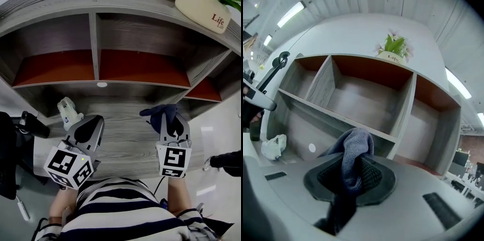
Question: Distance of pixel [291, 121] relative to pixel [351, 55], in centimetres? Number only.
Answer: 51.7

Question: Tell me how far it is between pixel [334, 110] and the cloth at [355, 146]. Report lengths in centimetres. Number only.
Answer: 27.2

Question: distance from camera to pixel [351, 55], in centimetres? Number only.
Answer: 19.0

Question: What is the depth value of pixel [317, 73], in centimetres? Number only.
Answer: 19.5

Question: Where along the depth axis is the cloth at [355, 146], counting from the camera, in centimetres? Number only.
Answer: 9.6

